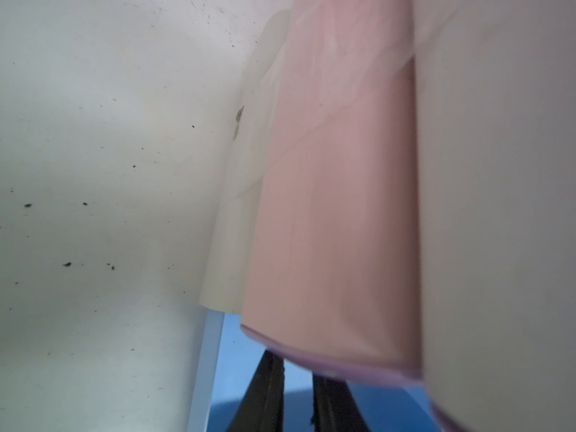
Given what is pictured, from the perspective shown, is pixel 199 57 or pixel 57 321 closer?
pixel 57 321

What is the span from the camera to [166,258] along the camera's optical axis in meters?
0.166

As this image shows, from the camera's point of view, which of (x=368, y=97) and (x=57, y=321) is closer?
(x=368, y=97)

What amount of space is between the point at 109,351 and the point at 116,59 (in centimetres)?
18.1

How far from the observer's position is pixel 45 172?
5.73 inches

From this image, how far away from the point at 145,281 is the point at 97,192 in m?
0.060

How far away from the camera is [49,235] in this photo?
5.54 inches

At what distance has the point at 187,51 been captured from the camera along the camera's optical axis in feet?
0.674

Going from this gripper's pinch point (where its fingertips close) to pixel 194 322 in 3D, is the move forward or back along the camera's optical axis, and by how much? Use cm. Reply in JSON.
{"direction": "forward", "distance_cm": 7.0}

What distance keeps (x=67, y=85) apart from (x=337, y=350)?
0.694 feet

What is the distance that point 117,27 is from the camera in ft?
0.596

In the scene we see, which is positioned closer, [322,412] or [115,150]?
[322,412]

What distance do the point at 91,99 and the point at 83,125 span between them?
18 mm

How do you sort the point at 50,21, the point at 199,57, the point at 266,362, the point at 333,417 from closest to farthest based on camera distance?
the point at 333,417
the point at 266,362
the point at 50,21
the point at 199,57

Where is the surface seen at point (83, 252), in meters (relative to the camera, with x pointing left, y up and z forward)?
(0.118, -0.019, 0.146)

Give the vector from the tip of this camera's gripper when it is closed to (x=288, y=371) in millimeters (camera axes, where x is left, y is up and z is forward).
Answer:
(4, -59, 86)

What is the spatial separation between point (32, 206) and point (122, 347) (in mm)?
88

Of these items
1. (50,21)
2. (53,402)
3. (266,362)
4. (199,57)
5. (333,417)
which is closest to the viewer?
(333,417)

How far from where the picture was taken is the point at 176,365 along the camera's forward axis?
156 mm

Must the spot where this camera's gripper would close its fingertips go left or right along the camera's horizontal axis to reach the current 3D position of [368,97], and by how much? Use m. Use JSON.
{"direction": "right", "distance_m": 0.019}

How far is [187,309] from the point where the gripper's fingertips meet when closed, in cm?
10.0

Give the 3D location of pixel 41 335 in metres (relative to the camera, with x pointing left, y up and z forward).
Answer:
(0.126, -0.057, 0.131)

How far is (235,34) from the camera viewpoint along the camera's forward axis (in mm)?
233

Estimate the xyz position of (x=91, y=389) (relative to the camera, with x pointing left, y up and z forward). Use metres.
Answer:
(0.104, -0.087, 0.136)

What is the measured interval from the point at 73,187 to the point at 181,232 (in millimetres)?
64

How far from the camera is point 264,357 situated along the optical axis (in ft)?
0.274

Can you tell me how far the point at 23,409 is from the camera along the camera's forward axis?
0.123 meters
